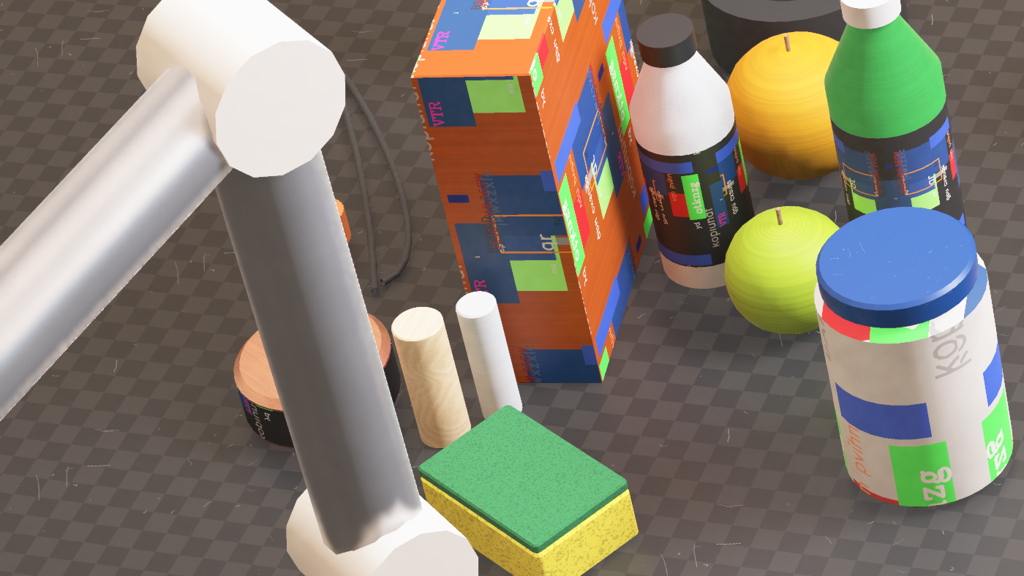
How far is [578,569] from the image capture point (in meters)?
2.140

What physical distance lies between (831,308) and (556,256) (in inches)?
7.30

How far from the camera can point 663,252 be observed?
7.564 ft

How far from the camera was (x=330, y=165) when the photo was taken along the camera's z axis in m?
2.453

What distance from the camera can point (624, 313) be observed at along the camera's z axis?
7.543ft

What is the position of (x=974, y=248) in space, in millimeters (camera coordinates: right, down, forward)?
(224, -19, 2076)

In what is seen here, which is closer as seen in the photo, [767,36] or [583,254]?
[583,254]

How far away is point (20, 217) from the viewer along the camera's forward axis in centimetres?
247.1

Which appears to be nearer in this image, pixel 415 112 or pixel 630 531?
pixel 630 531

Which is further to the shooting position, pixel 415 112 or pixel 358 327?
pixel 415 112

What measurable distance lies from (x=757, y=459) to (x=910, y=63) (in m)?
0.217

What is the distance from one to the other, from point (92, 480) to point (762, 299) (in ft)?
1.209

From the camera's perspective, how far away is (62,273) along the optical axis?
68.36 inches

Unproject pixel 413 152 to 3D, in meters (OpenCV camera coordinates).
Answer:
(-0.056, -0.077, 2.447)

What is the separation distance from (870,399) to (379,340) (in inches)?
11.83

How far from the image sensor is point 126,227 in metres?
1.750

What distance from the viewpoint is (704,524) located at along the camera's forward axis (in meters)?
2.158
